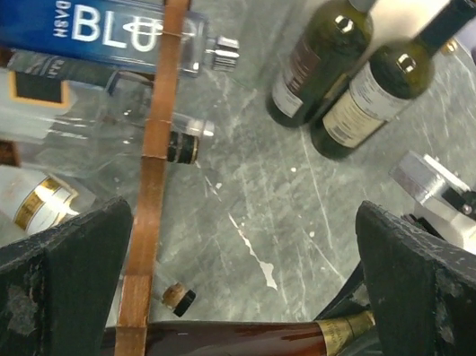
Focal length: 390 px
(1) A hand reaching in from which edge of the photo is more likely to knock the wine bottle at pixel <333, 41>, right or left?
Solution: right
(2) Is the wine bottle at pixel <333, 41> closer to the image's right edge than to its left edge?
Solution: yes
